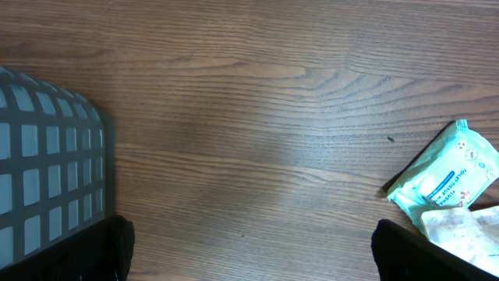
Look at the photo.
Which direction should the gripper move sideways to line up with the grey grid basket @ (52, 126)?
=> Left
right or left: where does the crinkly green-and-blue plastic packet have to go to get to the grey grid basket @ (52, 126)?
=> Left
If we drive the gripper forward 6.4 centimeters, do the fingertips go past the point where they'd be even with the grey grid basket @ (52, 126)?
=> No
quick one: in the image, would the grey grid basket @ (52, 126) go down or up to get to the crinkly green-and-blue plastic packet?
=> Down
